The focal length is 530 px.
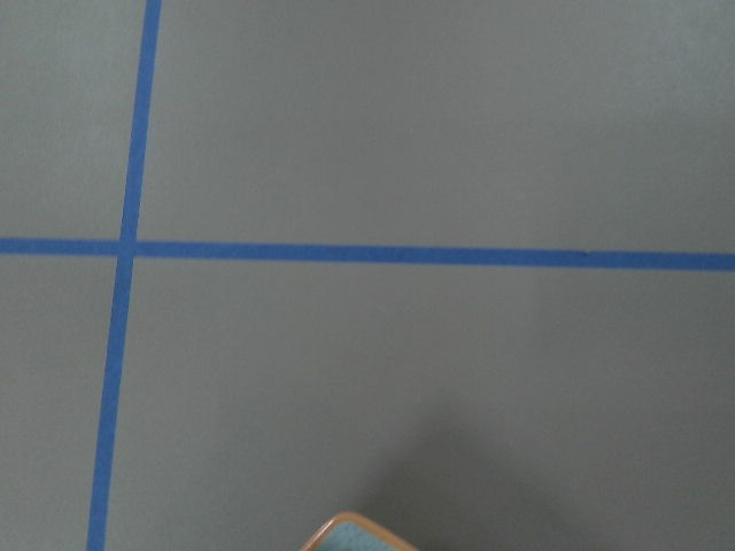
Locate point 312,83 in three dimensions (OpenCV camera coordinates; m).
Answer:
(-0.034, -0.121, 0.330)

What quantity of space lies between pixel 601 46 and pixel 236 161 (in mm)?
233

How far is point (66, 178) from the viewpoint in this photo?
331 mm

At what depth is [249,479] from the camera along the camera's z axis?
300 mm

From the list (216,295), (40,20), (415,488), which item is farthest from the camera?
(40,20)

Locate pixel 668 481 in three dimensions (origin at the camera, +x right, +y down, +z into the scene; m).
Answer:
(0.163, 0.110, 0.288)

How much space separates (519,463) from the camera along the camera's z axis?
29.3cm

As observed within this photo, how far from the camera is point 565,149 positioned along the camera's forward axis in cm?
31.6

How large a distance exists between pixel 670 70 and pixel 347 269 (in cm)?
22.8

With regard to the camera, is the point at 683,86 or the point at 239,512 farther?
the point at 683,86

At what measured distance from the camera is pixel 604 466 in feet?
0.95

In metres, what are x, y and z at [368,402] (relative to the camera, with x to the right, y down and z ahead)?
(0.000, 0.071, 0.302)

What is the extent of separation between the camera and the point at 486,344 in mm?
303

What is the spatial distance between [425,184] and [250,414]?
0.17m

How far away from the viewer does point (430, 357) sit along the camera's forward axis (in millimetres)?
303

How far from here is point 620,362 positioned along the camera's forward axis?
298 millimetres

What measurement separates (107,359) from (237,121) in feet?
0.54

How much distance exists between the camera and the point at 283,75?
332 millimetres

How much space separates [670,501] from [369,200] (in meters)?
0.23

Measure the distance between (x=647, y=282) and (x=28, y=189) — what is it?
376 mm

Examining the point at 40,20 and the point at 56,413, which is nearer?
the point at 56,413

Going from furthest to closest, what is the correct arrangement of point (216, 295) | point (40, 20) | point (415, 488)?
point (40, 20), point (216, 295), point (415, 488)

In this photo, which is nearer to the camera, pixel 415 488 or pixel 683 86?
pixel 415 488
